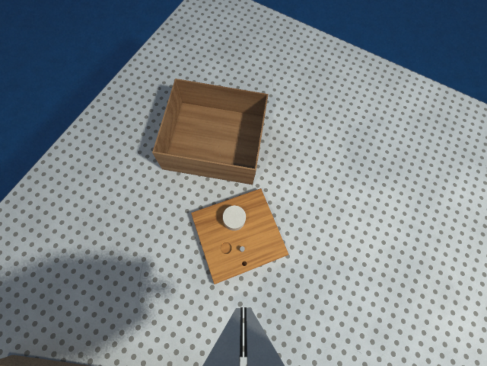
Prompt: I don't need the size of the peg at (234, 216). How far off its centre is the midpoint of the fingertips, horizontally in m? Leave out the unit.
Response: 0.093

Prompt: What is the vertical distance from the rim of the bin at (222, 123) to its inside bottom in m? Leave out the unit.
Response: 0.050

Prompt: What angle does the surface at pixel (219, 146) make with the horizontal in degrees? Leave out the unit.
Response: 0

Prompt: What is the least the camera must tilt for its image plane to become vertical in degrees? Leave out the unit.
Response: 70

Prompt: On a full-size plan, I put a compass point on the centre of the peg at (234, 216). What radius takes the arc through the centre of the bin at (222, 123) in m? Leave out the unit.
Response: 0.119

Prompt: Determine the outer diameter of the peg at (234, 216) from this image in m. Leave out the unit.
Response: 0.028

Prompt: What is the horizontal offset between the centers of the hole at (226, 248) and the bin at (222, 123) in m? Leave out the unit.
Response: 0.151

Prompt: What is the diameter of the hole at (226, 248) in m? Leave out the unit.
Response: 0.014

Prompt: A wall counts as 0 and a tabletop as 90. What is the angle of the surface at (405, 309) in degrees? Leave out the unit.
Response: 90

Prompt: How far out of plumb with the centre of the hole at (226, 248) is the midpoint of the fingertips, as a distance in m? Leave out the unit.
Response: 0.060

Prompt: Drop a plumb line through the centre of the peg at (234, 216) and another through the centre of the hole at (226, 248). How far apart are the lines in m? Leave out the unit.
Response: 0.036

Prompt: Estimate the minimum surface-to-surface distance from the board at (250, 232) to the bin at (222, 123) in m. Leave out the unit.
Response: 0.011

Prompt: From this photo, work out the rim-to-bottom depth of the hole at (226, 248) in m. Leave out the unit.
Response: 0.004

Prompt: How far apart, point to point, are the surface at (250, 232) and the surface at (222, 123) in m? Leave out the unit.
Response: 0.166

